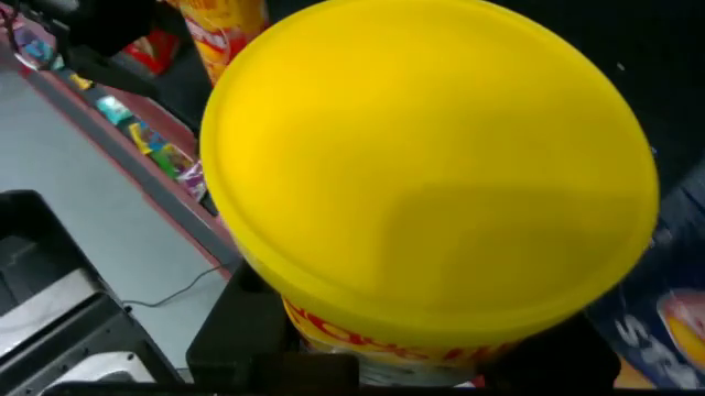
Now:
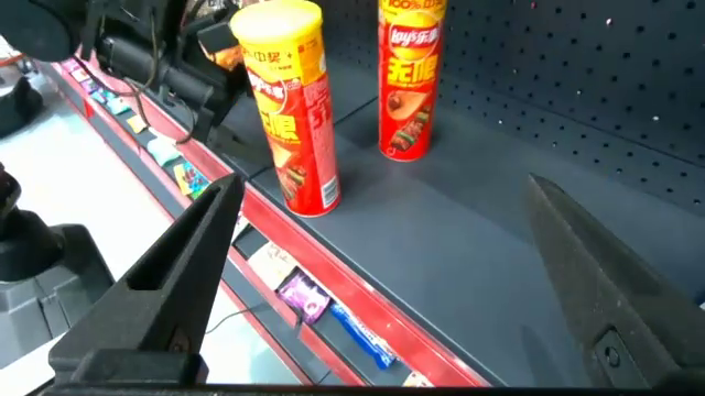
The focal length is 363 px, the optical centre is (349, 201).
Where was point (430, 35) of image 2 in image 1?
out of view
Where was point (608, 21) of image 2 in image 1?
out of view
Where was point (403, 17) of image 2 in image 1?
out of view
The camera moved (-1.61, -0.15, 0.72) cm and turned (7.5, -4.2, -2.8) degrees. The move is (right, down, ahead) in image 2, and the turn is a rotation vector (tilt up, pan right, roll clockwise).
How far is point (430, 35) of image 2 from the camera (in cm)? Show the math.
Same point in image 1: out of view, so can't triangulate
Depth by eye ≈ 34.1 cm
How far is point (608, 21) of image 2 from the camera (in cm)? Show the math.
Same point in image 1: out of view, so can't triangulate
Depth by eye ≈ 34.0 cm
